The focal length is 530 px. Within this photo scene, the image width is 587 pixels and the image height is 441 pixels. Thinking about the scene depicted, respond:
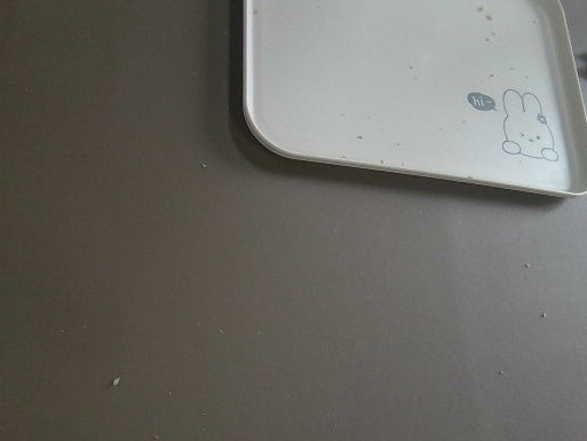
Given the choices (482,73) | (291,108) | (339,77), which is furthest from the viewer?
(482,73)

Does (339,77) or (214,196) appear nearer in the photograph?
(214,196)

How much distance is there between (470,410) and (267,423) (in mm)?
140

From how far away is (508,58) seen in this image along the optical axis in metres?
0.465

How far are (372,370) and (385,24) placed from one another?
26.8 cm

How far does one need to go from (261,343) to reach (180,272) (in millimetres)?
63

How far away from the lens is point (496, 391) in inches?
13.94

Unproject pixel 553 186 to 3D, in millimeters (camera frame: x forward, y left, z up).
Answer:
(434, -214, 28)

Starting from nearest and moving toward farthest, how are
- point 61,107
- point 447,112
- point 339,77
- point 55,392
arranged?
point 55,392
point 61,107
point 339,77
point 447,112

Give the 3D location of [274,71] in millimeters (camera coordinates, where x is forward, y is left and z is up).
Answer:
(374, 13, 103)

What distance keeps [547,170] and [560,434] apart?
0.682ft

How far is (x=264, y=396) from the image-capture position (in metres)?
0.300

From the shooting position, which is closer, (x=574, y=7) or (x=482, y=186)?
(x=482, y=186)

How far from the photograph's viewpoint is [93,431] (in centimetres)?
26.5

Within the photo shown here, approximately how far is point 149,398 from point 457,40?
366 millimetres

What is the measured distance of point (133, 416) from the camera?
0.273 meters

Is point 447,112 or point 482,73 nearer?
point 447,112

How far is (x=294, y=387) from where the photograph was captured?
1.008ft

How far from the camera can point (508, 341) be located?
1.217ft

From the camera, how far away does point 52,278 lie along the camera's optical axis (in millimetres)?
282

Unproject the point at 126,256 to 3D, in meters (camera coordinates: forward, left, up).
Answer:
(0.299, 0.093, -0.020)

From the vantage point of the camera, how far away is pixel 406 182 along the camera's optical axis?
1.265 ft

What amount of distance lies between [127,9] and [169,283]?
0.595ft
